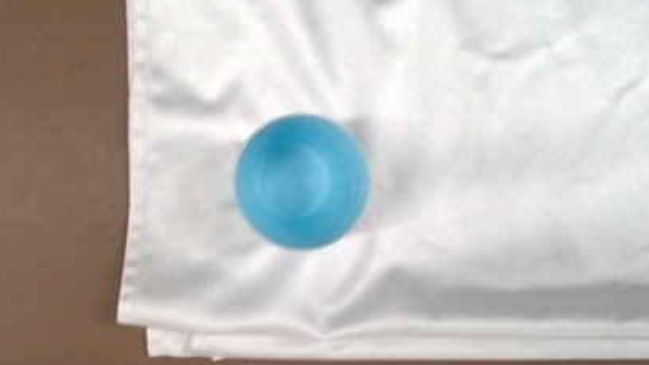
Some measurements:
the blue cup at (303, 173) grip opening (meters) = 0.07
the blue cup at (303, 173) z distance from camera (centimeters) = 34
